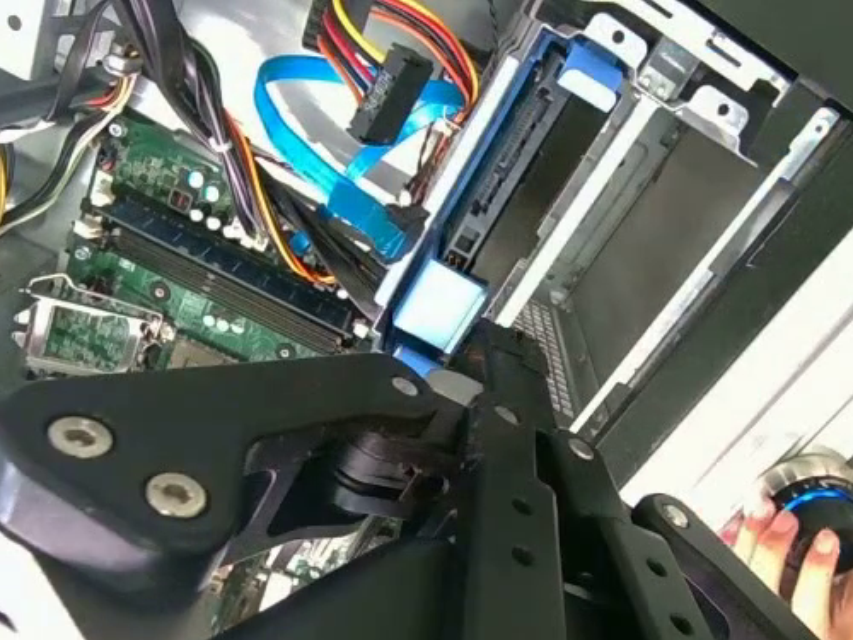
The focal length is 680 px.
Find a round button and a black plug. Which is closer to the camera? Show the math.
Round button: pixel (814, 497), depth ≈ 42.2 cm
Black plug: pixel (391, 81), depth ≈ 16.2 cm
Comparison: 16.2 < 42.2
Closer to the camera: black plug
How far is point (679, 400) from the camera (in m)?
0.22
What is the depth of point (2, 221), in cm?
34.2
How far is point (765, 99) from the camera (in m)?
0.18
